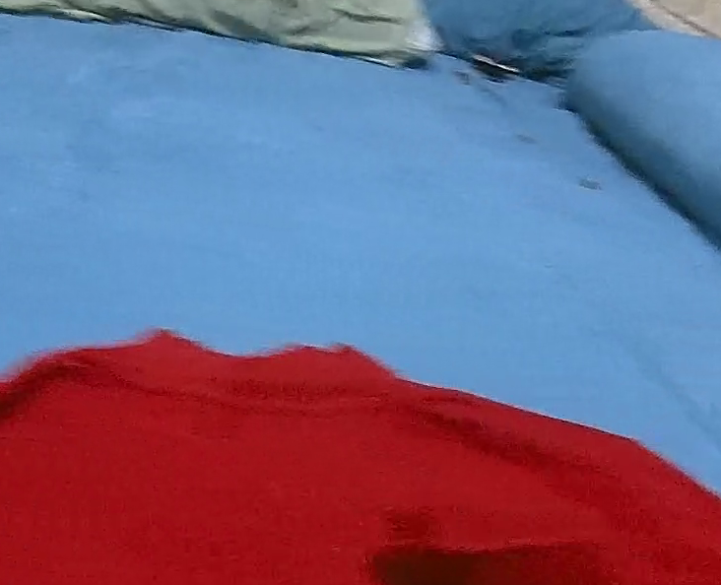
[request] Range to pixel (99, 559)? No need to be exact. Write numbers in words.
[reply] twenty centimetres
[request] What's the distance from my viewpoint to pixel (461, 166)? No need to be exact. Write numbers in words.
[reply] seventy-one centimetres
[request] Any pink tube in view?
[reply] nope
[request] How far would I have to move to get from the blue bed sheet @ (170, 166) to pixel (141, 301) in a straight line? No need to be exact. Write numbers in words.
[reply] twenty centimetres
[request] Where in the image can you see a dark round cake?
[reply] dark round cake not visible
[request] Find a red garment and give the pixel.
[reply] (170, 521)
